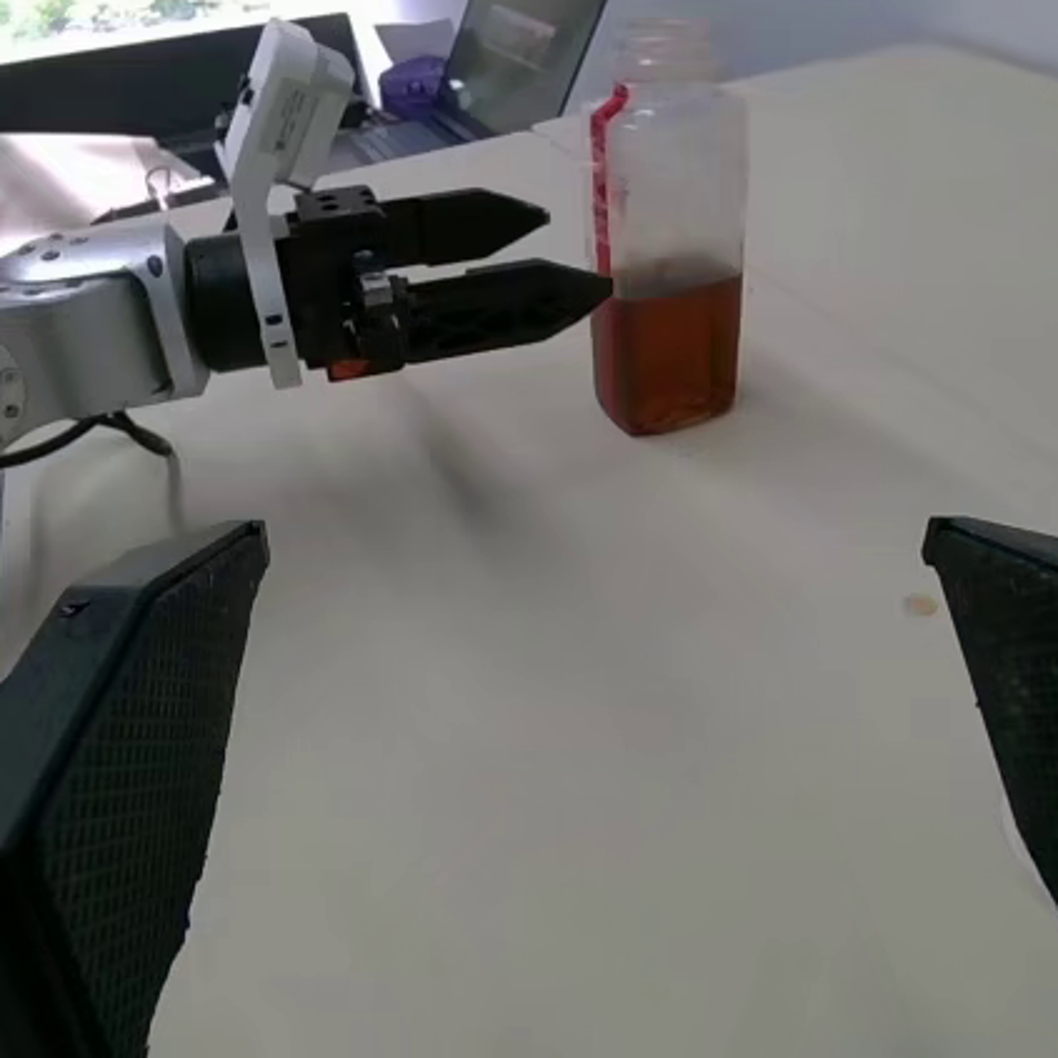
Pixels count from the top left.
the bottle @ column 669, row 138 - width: 2.3 inches
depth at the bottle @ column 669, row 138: 14.1 inches
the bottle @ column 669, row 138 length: 6.3 inches
